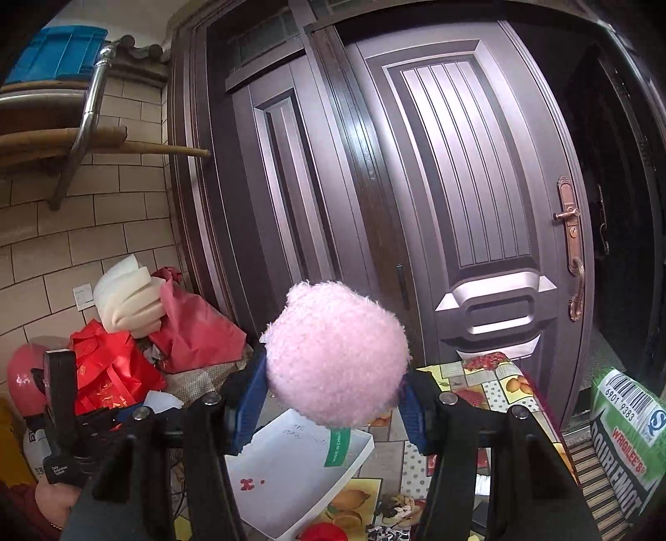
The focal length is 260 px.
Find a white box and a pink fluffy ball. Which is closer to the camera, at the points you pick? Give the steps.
White box: pixel (285, 455), depth ~ 44.6 cm
Pink fluffy ball: pixel (336, 350), depth ~ 9.6 cm
Depths: 9.6 < 44.6
Answer: pink fluffy ball
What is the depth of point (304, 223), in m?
0.907
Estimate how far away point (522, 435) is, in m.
0.053
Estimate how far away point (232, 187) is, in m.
0.912
